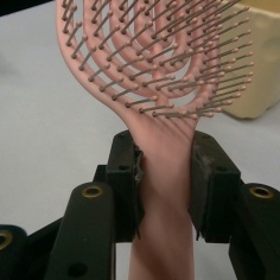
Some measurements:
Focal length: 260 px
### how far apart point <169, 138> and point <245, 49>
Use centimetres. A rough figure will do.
17

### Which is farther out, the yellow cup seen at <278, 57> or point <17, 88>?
point <17, 88>

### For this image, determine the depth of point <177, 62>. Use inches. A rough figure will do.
3

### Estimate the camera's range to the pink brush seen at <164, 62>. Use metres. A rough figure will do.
0.08

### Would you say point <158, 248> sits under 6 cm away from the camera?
Nope

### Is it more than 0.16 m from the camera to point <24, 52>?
Yep

